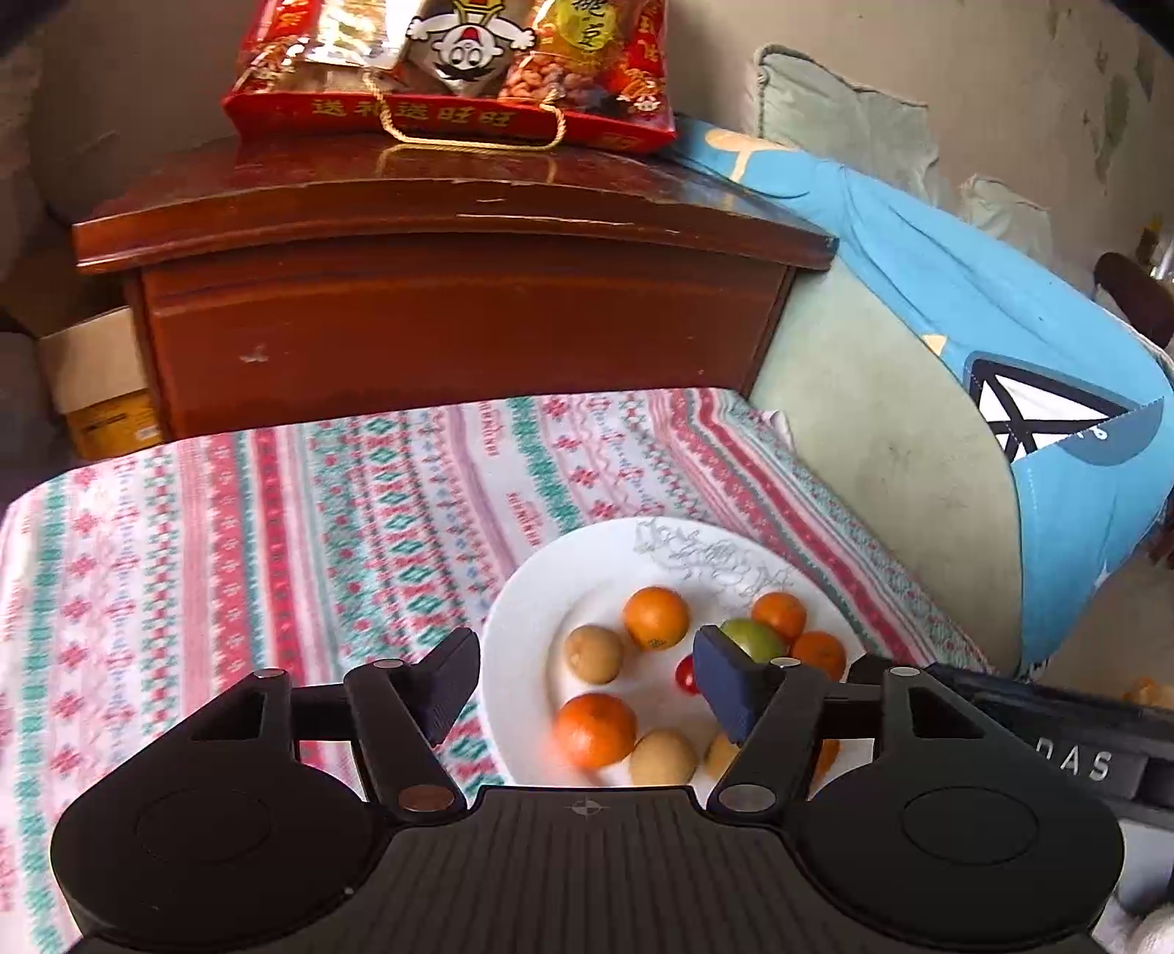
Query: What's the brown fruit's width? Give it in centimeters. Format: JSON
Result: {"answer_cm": 2.7}
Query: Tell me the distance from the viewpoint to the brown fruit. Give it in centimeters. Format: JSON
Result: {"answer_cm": 22.8}
